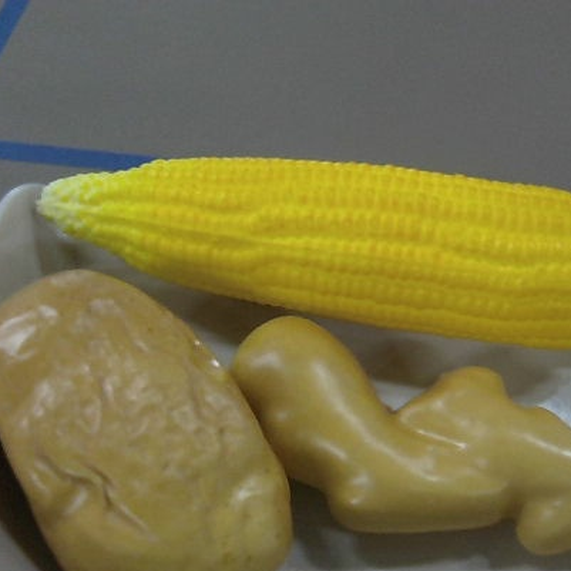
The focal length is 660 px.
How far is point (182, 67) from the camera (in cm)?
29.1
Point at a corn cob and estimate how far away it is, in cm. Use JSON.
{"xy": [365, 242], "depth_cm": 18.3}
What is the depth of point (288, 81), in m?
0.294
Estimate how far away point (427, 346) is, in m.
0.227
